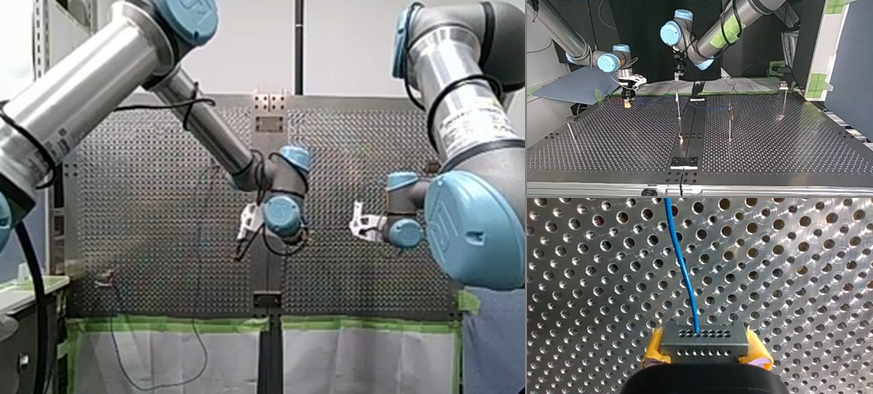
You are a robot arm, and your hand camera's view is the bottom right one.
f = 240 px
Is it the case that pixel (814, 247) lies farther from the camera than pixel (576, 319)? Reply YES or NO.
NO
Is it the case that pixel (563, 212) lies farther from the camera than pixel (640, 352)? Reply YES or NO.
NO
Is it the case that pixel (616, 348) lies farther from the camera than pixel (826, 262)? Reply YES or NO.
YES
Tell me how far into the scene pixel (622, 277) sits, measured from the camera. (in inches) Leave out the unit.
8.6
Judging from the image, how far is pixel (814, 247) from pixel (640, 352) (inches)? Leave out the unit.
7.6
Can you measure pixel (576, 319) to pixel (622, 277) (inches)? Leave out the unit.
2.7
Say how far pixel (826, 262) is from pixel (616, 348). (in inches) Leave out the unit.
8.4
